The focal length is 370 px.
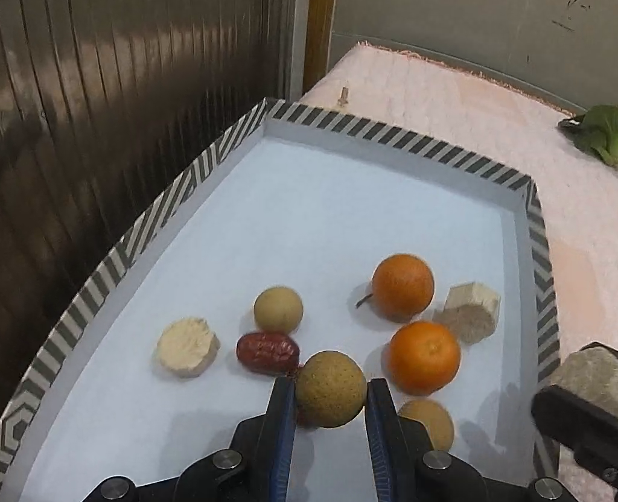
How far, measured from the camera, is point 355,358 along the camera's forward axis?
0.579 ft

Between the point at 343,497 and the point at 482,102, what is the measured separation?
1.675 ft

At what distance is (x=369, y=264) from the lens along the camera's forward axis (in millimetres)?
221

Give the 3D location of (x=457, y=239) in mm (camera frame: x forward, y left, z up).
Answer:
(244, -103, 10)

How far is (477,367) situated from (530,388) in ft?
0.106

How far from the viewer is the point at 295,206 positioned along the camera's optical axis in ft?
0.826

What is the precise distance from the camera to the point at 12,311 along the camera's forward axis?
0.221m

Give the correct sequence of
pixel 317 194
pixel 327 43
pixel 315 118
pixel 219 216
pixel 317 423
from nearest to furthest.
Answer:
pixel 317 423 < pixel 219 216 < pixel 317 194 < pixel 315 118 < pixel 327 43

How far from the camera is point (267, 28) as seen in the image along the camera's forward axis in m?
0.539

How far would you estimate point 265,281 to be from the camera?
0.206m

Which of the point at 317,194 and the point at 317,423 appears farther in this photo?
the point at 317,194

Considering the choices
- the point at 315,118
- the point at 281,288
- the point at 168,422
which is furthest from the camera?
the point at 315,118

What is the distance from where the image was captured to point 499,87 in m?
0.532

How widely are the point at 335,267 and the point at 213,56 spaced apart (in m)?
0.371

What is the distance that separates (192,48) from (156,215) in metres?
0.294

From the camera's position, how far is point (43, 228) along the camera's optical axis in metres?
0.246

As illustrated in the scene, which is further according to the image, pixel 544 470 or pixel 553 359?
pixel 553 359

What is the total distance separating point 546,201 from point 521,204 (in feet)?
0.233

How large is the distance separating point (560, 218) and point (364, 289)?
221 mm

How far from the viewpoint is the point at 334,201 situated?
25.9 centimetres

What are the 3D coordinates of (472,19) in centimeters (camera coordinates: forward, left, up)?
(60.0, -32.0, 49.1)

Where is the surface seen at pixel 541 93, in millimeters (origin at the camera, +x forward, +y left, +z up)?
(643, -493, 363)

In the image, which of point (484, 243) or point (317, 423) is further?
point (484, 243)
